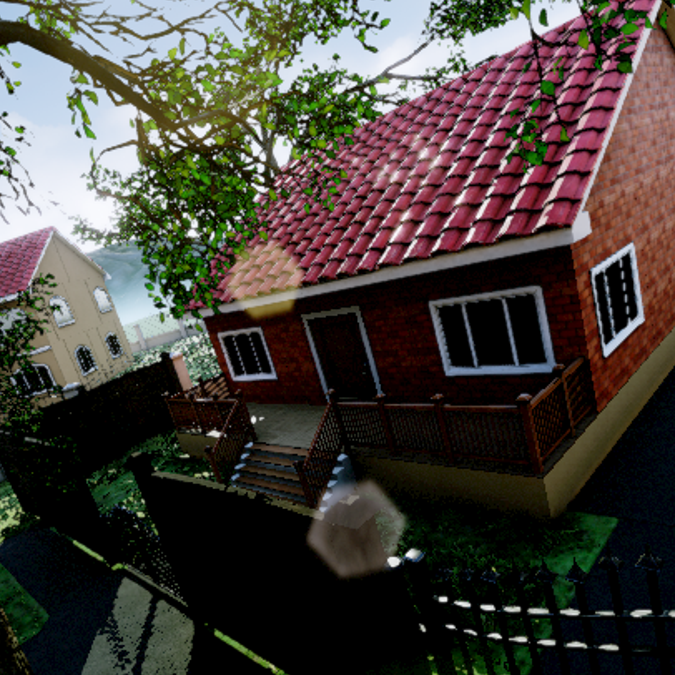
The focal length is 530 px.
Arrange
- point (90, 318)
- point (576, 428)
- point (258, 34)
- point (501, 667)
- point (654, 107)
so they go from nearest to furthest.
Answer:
point (501, 667)
point (576, 428)
point (654, 107)
point (258, 34)
point (90, 318)

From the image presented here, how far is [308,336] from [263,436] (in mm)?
2466

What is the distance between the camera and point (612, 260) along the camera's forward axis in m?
8.91

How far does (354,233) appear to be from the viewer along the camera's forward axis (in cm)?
1082

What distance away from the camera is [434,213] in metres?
9.33

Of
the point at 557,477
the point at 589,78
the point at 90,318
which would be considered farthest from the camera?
the point at 90,318

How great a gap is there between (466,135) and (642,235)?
3693 mm

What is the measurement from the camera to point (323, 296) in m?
11.4

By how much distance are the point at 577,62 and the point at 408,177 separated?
3.32 metres

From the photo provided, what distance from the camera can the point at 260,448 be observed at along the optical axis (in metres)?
11.0

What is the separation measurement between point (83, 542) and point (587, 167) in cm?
1108

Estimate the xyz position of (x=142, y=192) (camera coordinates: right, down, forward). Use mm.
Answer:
(-9290, -6740, 25267)

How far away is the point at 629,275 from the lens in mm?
9591

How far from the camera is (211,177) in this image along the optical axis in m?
5.88

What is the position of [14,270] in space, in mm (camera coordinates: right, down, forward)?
(-17190, -3483, 27557)

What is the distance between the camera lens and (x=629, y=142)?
9762mm

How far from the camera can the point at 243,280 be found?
1267cm

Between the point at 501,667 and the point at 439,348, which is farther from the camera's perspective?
the point at 439,348

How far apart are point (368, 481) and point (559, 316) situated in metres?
4.10

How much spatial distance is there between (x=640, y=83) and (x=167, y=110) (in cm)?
875

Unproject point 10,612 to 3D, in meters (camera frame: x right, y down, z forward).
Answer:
(-5.86, 4.93, 8.73)

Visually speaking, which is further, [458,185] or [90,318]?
[90,318]

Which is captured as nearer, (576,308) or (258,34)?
(576,308)
